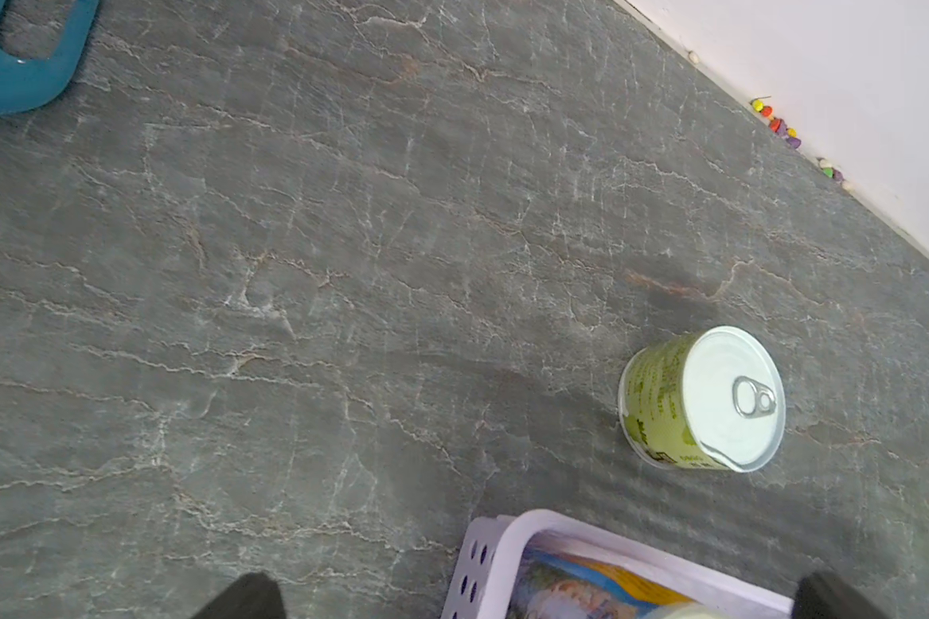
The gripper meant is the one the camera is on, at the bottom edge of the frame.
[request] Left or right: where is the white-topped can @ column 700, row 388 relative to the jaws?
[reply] right
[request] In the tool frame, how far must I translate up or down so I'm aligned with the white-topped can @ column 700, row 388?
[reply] 0.085 m down
